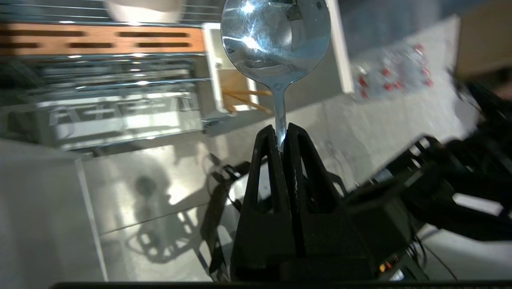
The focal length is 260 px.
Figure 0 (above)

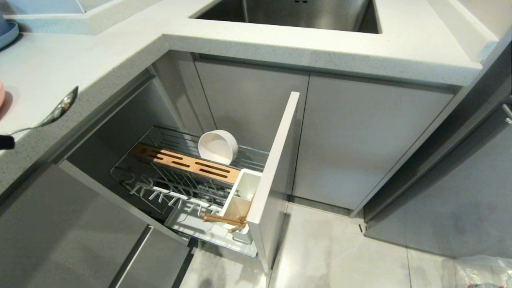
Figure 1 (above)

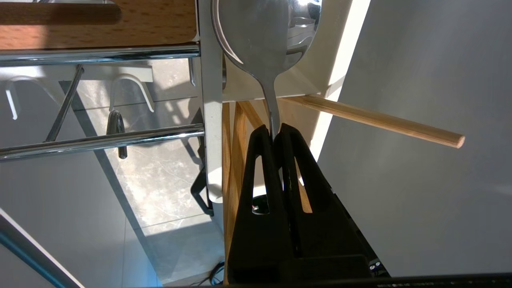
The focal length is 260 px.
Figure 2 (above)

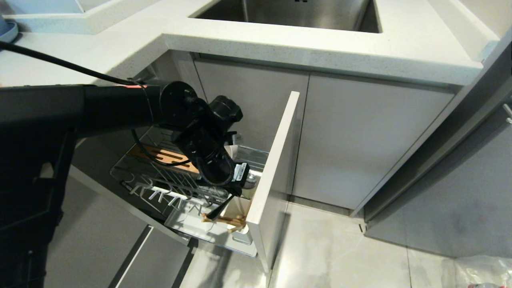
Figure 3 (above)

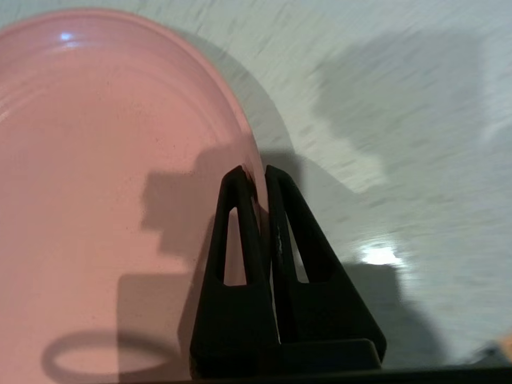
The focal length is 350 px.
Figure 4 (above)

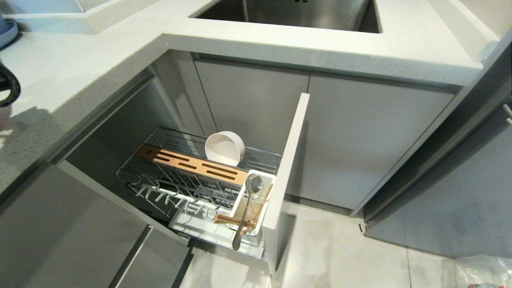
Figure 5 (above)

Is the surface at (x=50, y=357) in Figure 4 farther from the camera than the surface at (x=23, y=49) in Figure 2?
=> yes
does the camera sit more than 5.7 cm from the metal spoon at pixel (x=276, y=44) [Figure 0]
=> yes
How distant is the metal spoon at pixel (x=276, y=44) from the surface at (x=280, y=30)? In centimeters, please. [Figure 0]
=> about 0.7 cm
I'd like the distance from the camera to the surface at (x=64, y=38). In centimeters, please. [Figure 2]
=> about 9.9 cm
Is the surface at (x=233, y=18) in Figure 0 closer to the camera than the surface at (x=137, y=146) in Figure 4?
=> yes
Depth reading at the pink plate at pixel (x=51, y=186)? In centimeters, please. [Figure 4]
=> about 15.9 cm
